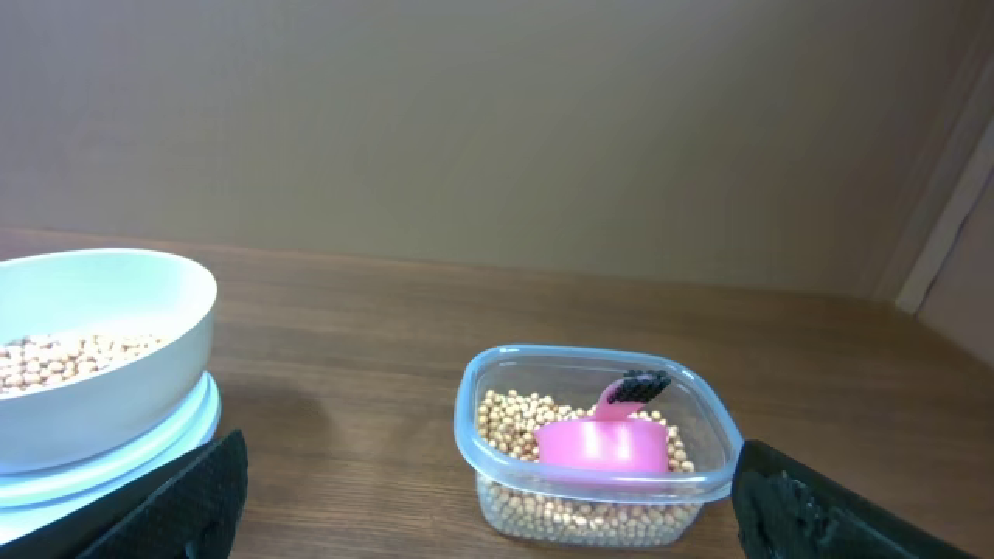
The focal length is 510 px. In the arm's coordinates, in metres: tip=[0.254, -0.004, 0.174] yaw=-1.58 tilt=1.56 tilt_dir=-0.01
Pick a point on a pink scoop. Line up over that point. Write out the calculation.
Pink scoop: pixel (606, 444)
Spot straight below the gripper: below the image
Error right in the image ≈ 0.069 m
Error up in the image ≈ 0.127 m
Image right, in the arm's axes = (cos(yaw), sin(yaw)) = (cos(-1.58), sin(-1.58)) = (-0.009, -1.000)
Image up, in the arm's axes = (-sin(yaw), cos(yaw)) = (1.000, -0.009)
Move = error right × image right + error up × image up = 0.069 × (-0.009, -1.000) + 0.127 × (1.000, -0.009) = (0.126, -0.070) m
Goal = tip + move = (0.254, -0.004) + (0.126, -0.070) = (0.380, -0.074) m
Distance to move = √(0.126² + (-0.070)²) = 0.144 m
Lined up before moving (within 0.02 m)? 0.144 ≥ 0.02, so no
